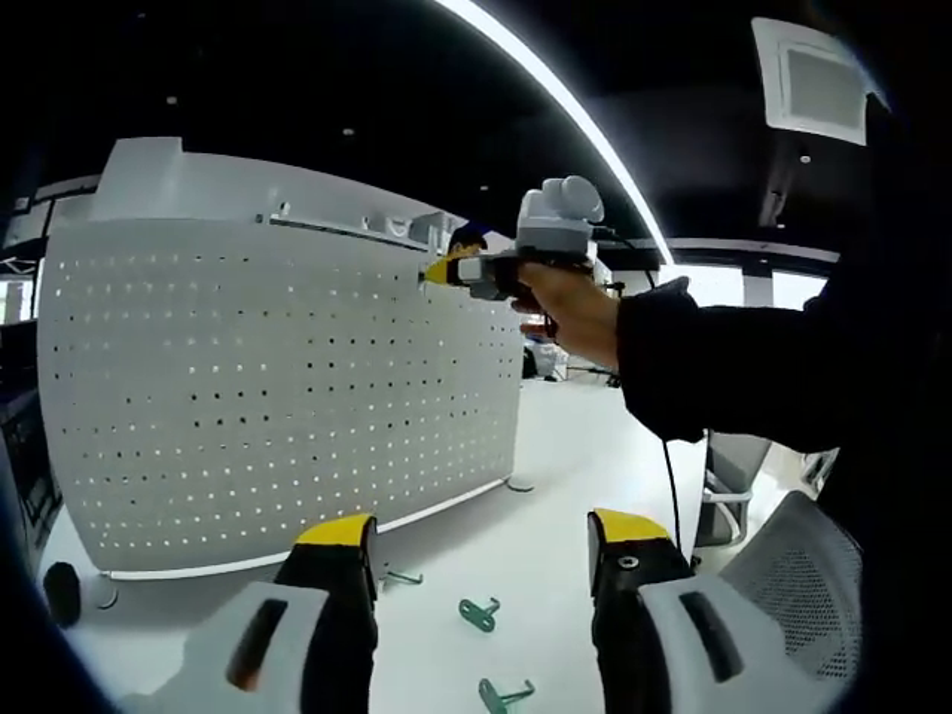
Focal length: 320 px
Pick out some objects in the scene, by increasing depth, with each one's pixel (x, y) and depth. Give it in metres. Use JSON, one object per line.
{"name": "green plastic hook", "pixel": [482, 619], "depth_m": 0.224}
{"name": "gray mesh chair", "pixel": [732, 463], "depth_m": 0.881}

